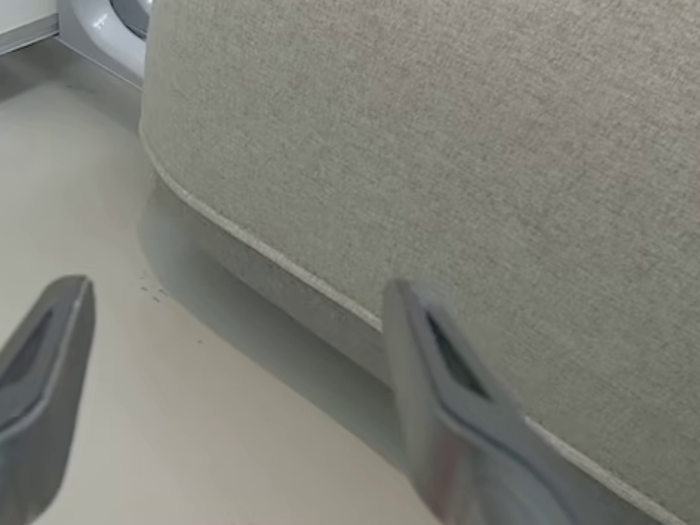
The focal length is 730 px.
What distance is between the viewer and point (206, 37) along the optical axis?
0.399 m

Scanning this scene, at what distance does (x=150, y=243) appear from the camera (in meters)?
0.592

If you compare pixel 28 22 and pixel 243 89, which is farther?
pixel 28 22

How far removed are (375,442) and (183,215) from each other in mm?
209

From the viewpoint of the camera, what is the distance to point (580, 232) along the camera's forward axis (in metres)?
0.332

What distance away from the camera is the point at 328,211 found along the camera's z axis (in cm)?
40.1

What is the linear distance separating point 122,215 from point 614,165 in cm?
42.0

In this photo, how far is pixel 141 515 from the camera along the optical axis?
0.428 meters

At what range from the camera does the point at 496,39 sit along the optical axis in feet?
1.059

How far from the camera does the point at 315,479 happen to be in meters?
0.481

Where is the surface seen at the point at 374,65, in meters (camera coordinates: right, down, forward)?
(0.010, -0.091, 0.350)

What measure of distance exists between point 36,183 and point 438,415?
0.599m

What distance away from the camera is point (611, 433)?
1.204 ft

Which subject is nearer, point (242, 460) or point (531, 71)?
point (531, 71)

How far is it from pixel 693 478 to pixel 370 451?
21.2 centimetres

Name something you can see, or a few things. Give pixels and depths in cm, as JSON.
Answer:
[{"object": "grey seat", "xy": [602, 125], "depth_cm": 31.3}]

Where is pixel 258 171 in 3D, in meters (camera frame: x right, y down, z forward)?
(-0.052, -0.052, 0.415)

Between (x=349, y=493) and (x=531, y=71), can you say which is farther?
(x=349, y=493)
